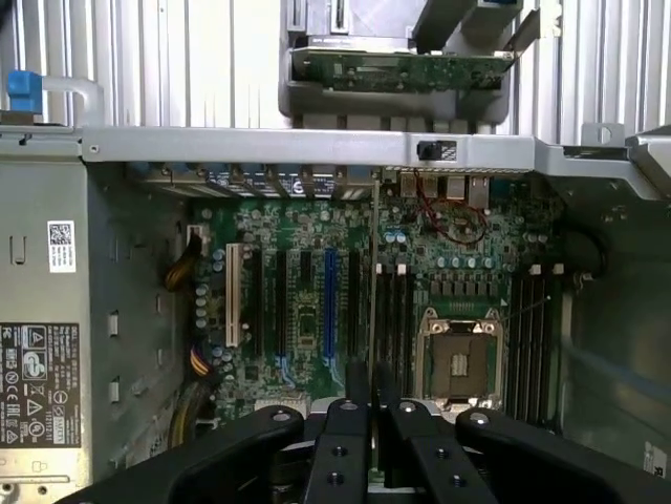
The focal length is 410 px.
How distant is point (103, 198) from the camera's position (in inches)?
8.60

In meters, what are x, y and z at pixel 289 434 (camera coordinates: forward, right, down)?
(0.097, -0.010, 0.042)

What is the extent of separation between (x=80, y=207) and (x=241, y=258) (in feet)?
0.516

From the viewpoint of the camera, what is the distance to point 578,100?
1.245 ft

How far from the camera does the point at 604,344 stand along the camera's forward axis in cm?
32.0

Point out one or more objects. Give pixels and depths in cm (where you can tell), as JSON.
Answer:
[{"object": "CPU socket", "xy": [460, 362], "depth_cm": 36.6}, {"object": "ram", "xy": [374, 273]}]

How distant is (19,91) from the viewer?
0.202 meters

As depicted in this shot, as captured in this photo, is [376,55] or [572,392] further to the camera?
[572,392]

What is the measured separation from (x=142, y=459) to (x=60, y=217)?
16.9 centimetres

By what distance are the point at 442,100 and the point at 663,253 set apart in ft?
0.682

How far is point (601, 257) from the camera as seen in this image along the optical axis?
318 millimetres

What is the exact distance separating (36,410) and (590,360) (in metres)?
0.383

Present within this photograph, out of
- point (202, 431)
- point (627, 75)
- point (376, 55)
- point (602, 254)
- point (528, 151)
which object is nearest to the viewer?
point (528, 151)

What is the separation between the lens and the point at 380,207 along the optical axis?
0.356 metres

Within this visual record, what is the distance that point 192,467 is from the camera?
0.079 metres

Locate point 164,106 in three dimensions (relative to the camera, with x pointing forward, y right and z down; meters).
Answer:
(0.362, -0.150, -0.132)

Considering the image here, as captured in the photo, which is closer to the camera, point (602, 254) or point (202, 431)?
point (602, 254)

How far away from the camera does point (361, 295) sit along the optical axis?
14.16 inches
